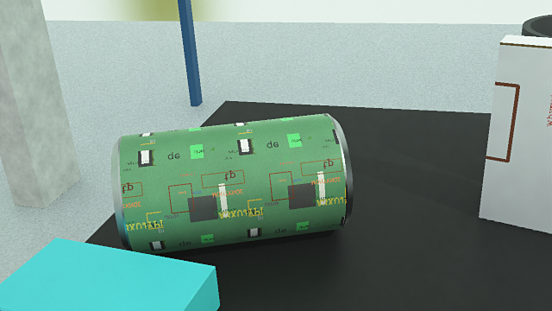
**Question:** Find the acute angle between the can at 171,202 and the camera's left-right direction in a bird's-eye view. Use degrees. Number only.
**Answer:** 9

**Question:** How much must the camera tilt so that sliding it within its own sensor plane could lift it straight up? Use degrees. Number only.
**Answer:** 26

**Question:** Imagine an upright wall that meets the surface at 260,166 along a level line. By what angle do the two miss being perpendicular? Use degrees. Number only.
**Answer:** 49

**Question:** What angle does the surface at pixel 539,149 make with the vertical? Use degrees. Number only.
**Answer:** 0

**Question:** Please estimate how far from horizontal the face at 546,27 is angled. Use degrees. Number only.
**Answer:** 90

